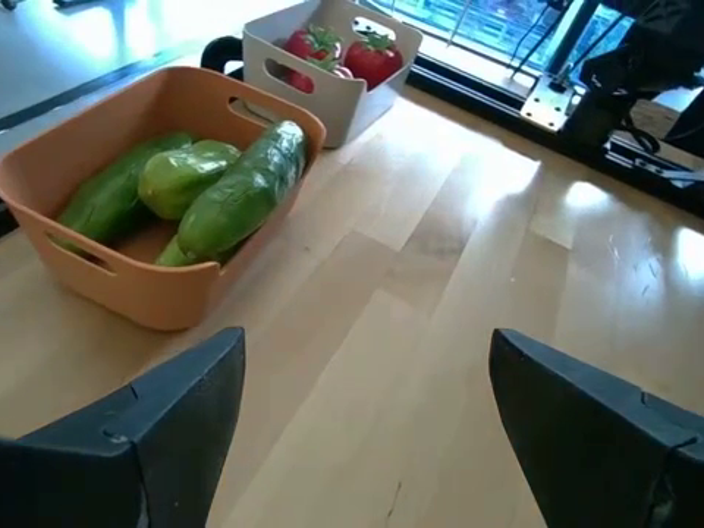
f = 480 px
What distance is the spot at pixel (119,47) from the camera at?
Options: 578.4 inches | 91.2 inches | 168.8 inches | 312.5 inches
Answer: 91.2 inches
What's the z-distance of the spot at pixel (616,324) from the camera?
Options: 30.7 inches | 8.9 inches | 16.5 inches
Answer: 16.5 inches
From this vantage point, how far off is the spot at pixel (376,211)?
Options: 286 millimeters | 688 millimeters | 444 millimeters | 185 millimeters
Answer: 444 millimeters
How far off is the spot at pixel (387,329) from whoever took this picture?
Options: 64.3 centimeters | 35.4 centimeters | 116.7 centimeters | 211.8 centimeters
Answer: 35.4 centimeters
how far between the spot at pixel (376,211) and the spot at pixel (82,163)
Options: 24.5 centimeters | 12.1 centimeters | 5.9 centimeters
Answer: 24.5 centimeters
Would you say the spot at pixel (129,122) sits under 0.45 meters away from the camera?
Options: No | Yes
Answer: Yes
